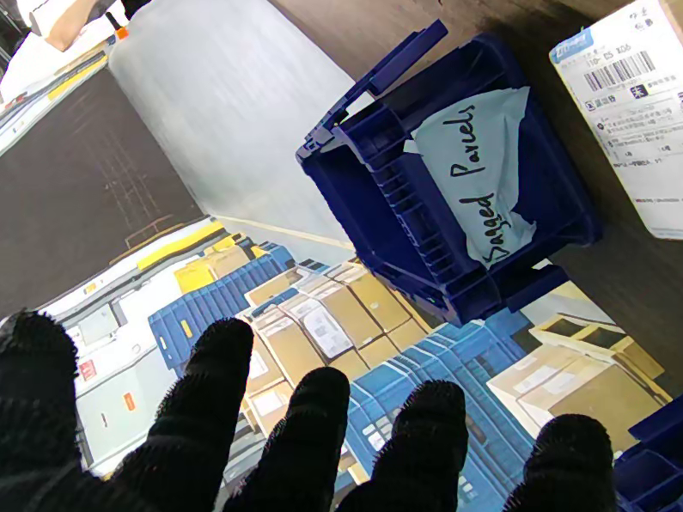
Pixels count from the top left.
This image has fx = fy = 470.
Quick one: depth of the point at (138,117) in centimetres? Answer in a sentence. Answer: The distance from the camera to the point at (138,117) is 86.1 centimetres.
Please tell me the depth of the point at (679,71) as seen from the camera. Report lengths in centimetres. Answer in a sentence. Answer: The camera is separated from the point at (679,71) by 22.9 centimetres.
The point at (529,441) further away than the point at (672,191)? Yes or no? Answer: Yes.
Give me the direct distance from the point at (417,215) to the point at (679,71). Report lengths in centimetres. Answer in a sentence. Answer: The Euclidean distance from the point at (417,215) to the point at (679,71) measures 17.7 centimetres.
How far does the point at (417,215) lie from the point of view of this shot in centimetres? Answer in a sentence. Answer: The point at (417,215) is at a depth of 37.2 centimetres.
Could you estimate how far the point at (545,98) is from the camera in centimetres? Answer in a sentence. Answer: The point at (545,98) has a depth from the camera of 38.4 centimetres.
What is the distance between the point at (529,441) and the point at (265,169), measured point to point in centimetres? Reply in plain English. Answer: Straight-line distance, the point at (529,441) to the point at (265,169): 51.9 centimetres.
